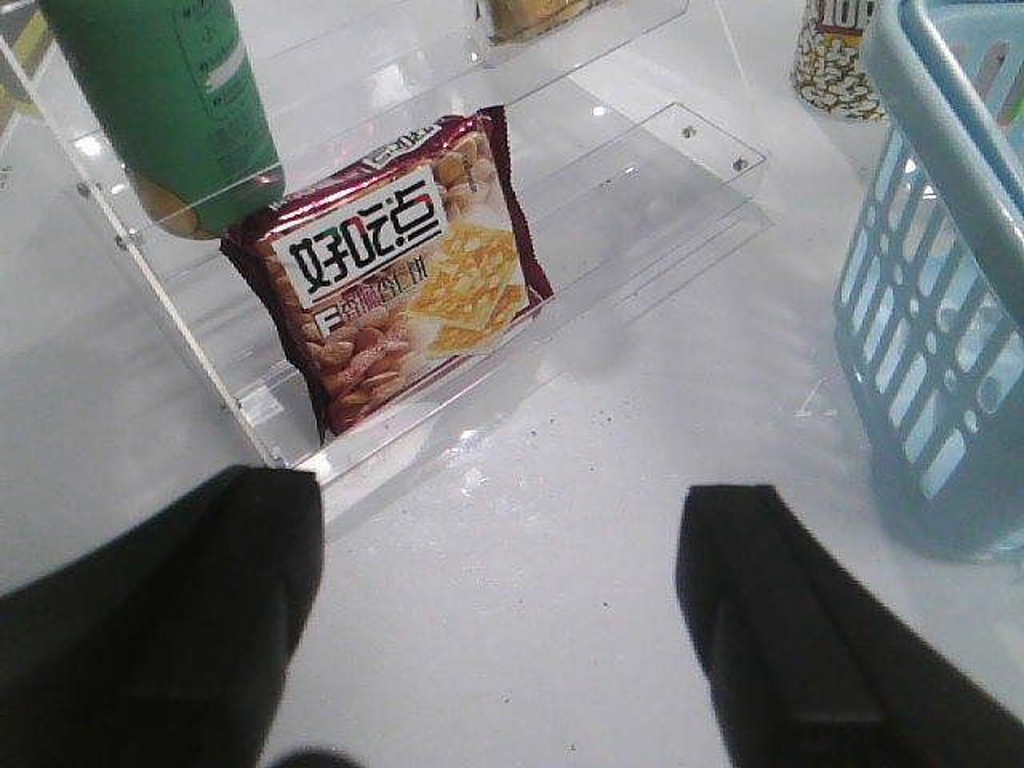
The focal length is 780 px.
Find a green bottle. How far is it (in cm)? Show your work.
Location: (162, 71)
Endpoints: (104, 130), (247, 59)
Size in pixels = sqrt((247 - 104)^2 + (130 - 59)^2) = 160 px
Real size: about 6.5 cm
Depth = focal length * real size / size in pixels = 780 * 6.5 / 160 = 31.7 cm
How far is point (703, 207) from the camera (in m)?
0.513
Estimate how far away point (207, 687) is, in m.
0.071
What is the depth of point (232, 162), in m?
0.339
